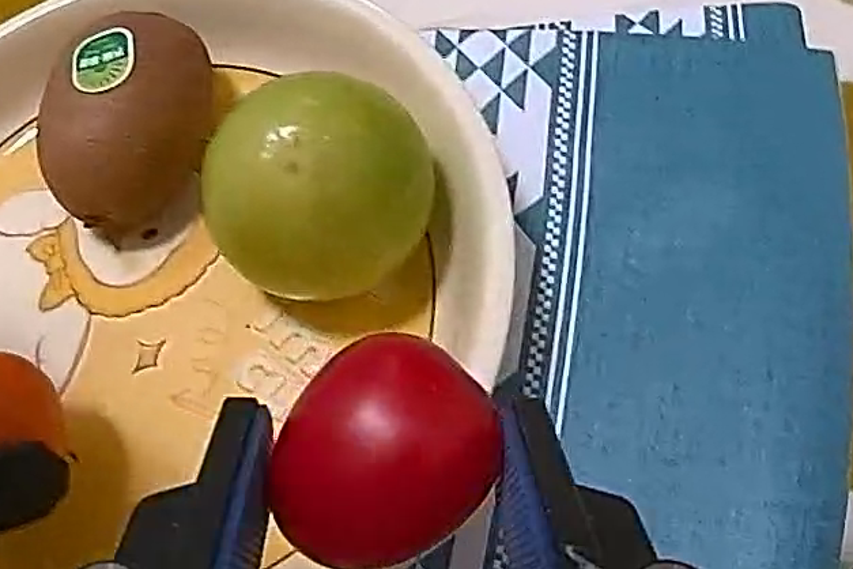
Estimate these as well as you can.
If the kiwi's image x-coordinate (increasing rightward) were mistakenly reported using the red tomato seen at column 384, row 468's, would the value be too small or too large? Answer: too large
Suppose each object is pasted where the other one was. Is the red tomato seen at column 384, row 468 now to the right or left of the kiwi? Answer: left
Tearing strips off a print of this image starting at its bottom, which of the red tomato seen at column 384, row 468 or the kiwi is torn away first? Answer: the red tomato
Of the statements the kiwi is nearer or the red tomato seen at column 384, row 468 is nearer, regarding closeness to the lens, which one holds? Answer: the red tomato is nearer
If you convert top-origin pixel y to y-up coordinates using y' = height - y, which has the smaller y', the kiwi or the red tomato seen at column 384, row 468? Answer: the red tomato
